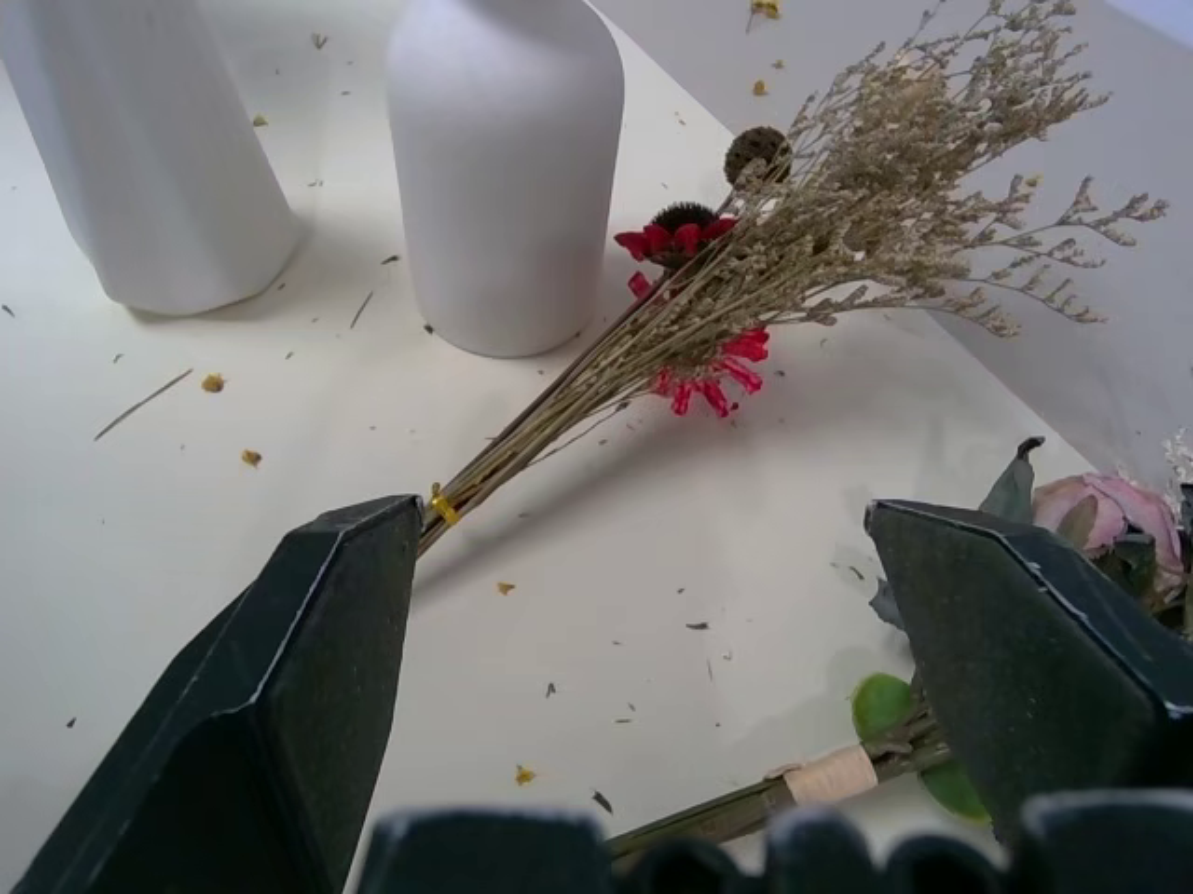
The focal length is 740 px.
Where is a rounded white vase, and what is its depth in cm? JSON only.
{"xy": [507, 88], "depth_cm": 21.1}
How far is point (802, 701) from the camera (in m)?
0.234
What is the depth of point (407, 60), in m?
0.219
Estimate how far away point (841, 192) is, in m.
0.241
